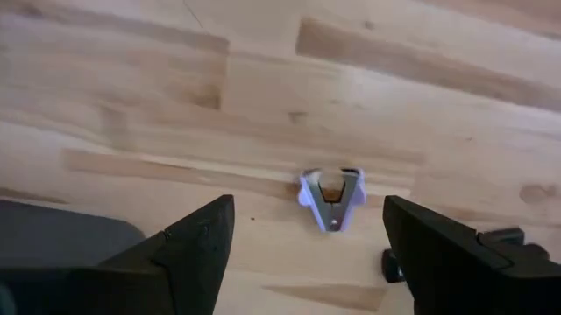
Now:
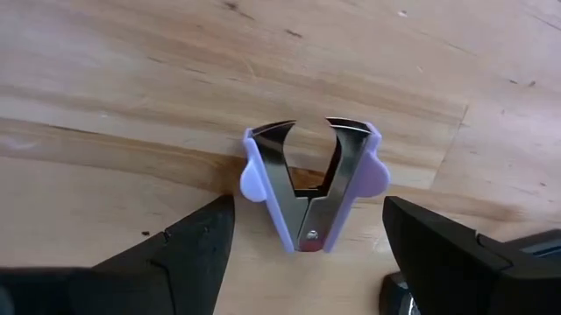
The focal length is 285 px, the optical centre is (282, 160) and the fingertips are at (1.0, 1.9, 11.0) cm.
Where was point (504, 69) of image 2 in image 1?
[449, 133]
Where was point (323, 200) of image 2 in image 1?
[338, 206]
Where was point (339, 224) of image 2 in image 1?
[348, 218]
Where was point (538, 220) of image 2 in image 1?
[497, 219]
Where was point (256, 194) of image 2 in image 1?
[305, 202]
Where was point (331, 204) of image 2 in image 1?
[342, 208]
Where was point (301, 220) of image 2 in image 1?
[328, 214]
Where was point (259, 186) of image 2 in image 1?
[306, 198]
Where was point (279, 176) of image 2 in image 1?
[316, 193]
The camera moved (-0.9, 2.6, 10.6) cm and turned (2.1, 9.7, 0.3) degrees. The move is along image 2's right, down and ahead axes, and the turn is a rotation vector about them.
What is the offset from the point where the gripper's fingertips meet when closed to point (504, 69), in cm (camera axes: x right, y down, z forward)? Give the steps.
In image 1: (449, 133)
Lens distortion: small
Corrected for the turn = (449, 133) rotated by (-2.1, -9.7, -0.3) degrees = (389, 145)
Parallax in x = 389 - 504 = -115 px
Pixels from centre = 389 - 282 = 107 px
Depth = (focal length * move right - pixels from centre * move ahead) / parallax = (285 * (-0.9) - 107 * 10.6) / (-115) = (-256.5 - 1134.2) / (-115) = -1390.7 / (-115) = 12.1 cm
Right of the camera: about 9.6 cm
Down from the camera: about -3.9 cm
Offset = (right, down, depth) - fingertips = (9.6, -3.9, 12.1) - (1.0, 1.9, 11.0) = (8.6, -5.8, 1.1) cm
Between the fingers? no
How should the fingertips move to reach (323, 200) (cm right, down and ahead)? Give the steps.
In image 1: (338, 206)
Lens distortion: small
Corrected for the turn = (338, 206) rotated by (-2.1, -9.7, -0.3) degrees = (290, 216)
Parallax in x = 290 - 323 = -33 px
Pixels from centre = 290 - 282 = 8 px
Depth = (focal length * move right - pixels from centre * move ahead) / parallax = (285 * (-0.9) - 8 * 10.6) / (-33) = (-256.5 - 84.8) / (-33) = -341.3 / (-33) = 10.3 cm
Right of the camera = (x - centre x) * depth / focal length = (323 - 282) * 10.3 / 285 = 1.5 cm
Down from the camera = (y - centre y) * depth / focal length = (200 - 160) * 10.3 / 285 = 1.4 cm
Offset = (right, down, depth) - fingertips = (1.5, 1.4, 10.3) - (1.0, 1.9, 11.0) = (0.5, -0.5, -0.7) cm
Between the fingers? yes
